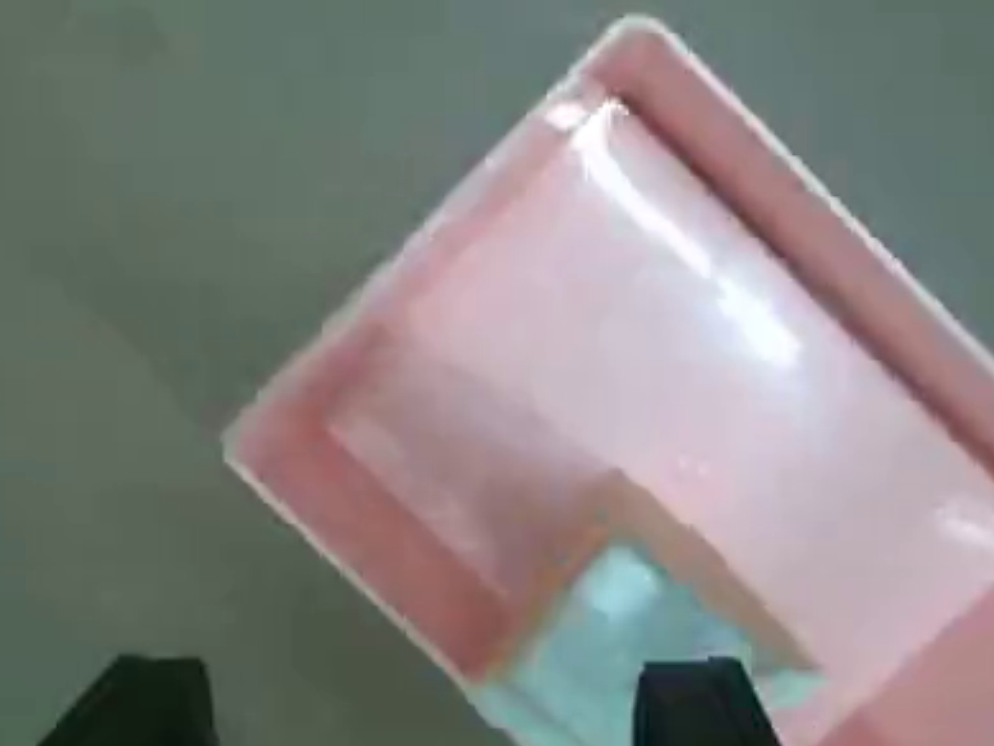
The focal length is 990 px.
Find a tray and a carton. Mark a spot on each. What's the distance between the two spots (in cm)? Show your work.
Tray: pixel (691, 348), depth ≈ 48.0 cm
Carton: pixel (627, 632), depth ≈ 36.5 cm
Offset across the image ≈ 11.7 cm
Depth offset = 48.0 - 36.5 = 11.5 cm
Total distance = √(offset across the image² + depth offset²) = √(11.7² + 11.5²) = 16.4 cm
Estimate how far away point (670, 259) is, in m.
0.48
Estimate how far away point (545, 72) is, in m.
0.47
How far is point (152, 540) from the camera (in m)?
0.51
